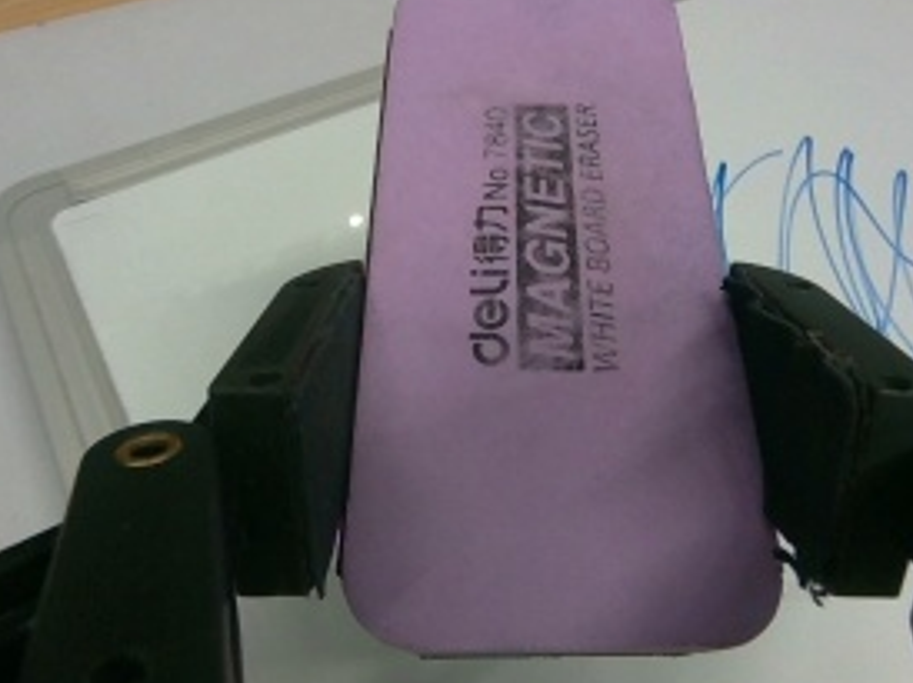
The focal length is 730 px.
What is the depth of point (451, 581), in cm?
7.9
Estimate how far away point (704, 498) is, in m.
0.082
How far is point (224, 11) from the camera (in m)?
0.306
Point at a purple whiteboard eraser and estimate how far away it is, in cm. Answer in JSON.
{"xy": [558, 531], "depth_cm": 8.1}
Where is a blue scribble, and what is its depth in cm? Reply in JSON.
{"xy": [858, 234], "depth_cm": 23.0}
